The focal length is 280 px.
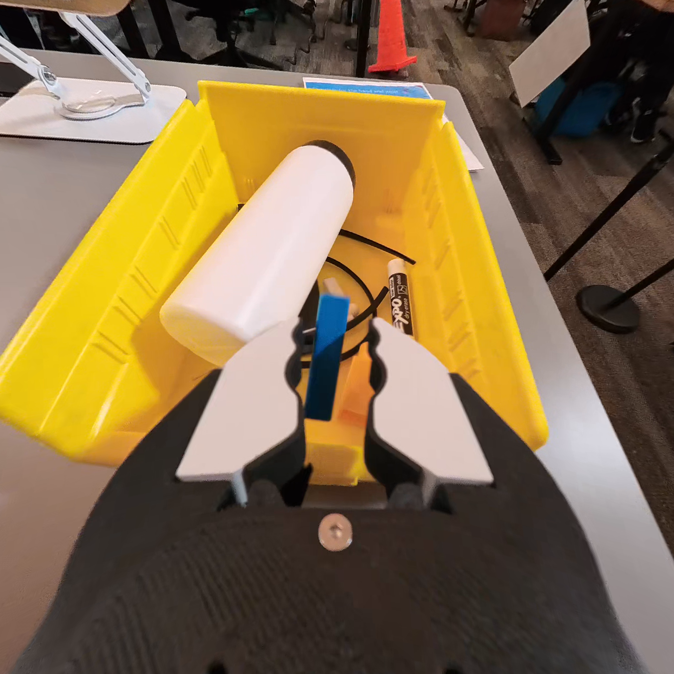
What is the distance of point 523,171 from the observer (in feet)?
5.584

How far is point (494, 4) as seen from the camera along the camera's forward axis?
2.801m

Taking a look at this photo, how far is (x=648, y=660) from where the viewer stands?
0.151 metres

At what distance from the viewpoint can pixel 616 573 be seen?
16.9cm

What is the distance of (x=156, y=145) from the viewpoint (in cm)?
19.0

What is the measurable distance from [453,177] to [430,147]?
0.242 feet

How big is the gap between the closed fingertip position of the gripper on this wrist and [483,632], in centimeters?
11.8

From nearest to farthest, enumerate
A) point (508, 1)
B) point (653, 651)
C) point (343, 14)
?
point (653, 651)
point (508, 1)
point (343, 14)

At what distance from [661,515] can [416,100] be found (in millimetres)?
1273

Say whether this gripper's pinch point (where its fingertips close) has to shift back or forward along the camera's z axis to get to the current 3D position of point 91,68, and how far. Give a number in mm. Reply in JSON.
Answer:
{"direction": "forward", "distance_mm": 322}

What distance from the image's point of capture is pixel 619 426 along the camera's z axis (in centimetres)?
94.8

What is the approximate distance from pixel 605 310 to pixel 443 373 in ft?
4.952

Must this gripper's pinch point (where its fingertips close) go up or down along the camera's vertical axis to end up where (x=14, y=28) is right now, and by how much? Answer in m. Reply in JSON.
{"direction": "up", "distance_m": 1.640}

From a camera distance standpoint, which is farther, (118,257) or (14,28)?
(14,28)

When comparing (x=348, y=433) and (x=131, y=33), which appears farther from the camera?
(x=131, y=33)

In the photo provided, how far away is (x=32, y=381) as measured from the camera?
11.6cm

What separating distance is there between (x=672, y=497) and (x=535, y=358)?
113.3 centimetres

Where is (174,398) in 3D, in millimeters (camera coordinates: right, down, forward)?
(-117, 44, 204)

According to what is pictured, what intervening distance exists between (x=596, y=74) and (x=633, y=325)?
5.455ft

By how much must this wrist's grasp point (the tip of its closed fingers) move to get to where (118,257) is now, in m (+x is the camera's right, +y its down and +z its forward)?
(-0.123, -0.038, 0.013)

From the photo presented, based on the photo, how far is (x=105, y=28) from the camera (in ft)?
6.960

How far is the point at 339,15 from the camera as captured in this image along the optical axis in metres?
3.031

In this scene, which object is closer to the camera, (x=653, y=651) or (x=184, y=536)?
(x=184, y=536)

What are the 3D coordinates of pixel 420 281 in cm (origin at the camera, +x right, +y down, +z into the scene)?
(7.1, -4.7, 24.0)

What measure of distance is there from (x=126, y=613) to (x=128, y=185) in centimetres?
20.3

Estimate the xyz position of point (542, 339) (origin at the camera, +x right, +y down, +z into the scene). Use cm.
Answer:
(18.3, 0.2, 25.1)

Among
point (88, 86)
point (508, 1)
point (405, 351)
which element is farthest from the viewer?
point (508, 1)
